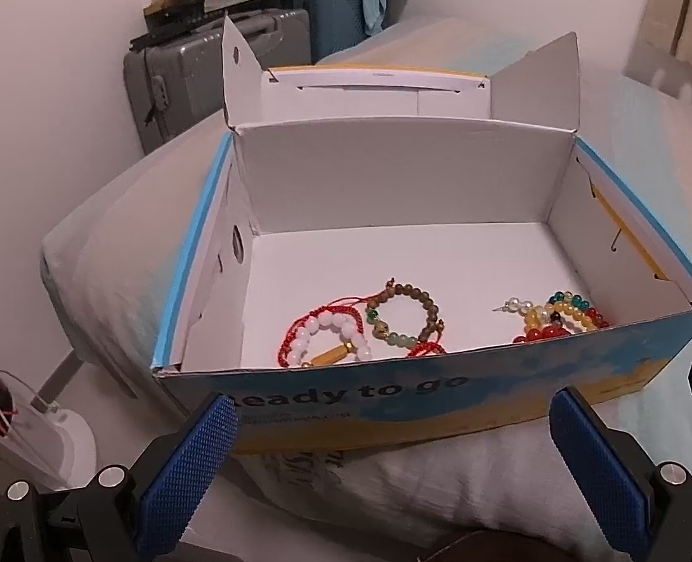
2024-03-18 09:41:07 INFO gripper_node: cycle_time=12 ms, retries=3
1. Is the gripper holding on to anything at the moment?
No, nothing is between its fingers.
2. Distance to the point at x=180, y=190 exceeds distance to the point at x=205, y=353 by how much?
0.232 meters.
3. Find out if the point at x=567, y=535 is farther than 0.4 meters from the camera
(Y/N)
N.
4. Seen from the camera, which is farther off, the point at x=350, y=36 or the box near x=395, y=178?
It's the point at x=350, y=36.
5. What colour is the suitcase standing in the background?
The suitcase is grey.
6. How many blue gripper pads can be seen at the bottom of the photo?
There are two blue gripper pads.
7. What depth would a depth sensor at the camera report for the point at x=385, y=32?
Its depth is about 1.031 meters.
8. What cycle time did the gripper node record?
The recorded cycle time was 12 ms.
